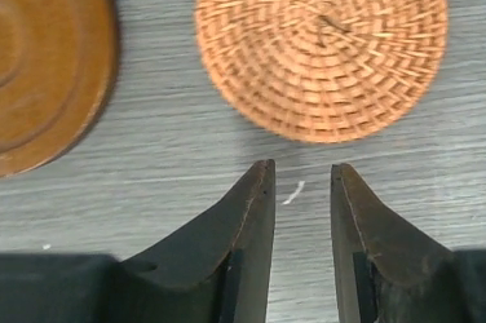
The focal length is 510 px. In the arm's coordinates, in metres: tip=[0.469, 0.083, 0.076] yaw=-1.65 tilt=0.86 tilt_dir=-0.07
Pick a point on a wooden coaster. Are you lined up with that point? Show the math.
Wooden coaster: at (9, 23)
Going straight down, the gripper lands at: (304, 154)
Offset right in the picture ≈ -0.115 m
Offset up in the picture ≈ 0.052 m
Picture right, in the arm's axes = (cos(yaw), sin(yaw)) = (cos(-1.65), sin(-1.65)) = (-0.079, -0.997)
Picture up, in the arm's axes = (-sin(yaw), cos(yaw)) = (0.997, -0.079)
Move = offset right × picture right + offset up × picture up = -0.115 × (-0.079, -0.997) + 0.052 × (0.997, -0.079) = (0.061, 0.111) m
Target = tip + move = (0.469, 0.083) + (0.061, 0.111) = (0.530, 0.194) m
Length of the move = √(0.061² + 0.111²) = 0.127 m
Lined up (within 0.02 m)? 0.127 ≥ 0.02, so no
